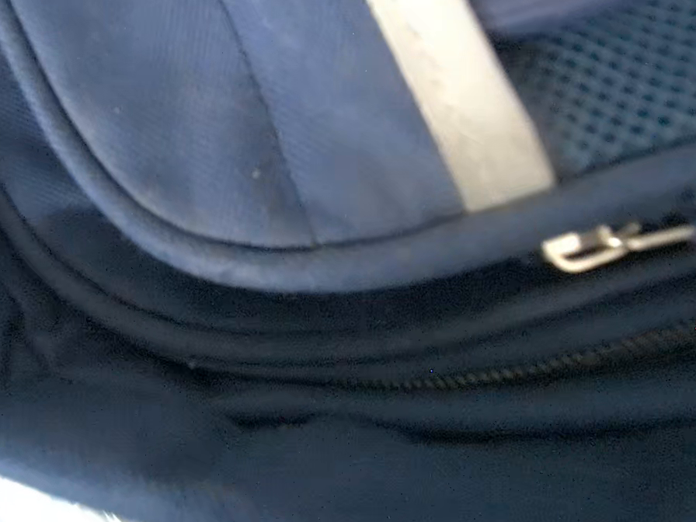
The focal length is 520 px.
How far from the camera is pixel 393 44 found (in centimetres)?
6.8

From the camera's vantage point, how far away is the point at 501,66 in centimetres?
6.8

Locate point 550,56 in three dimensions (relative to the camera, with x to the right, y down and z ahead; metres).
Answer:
(0.024, -0.024, 0.067)

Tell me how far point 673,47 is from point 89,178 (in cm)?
7.9

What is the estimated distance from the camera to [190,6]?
0.240 feet

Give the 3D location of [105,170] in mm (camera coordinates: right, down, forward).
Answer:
(-40, -14, 79)

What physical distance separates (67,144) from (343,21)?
0.158 feet

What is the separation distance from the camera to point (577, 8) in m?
0.064

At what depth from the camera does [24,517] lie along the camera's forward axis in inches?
7.14

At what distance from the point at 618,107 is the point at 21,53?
0.088 metres

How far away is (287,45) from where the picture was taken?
0.070 meters

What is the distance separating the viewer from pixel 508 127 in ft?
0.219

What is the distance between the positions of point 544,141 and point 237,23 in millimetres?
43

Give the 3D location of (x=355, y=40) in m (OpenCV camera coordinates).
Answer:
(0.001, -0.027, 0.068)

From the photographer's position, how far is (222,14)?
72mm

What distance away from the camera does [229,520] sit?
7.7 centimetres
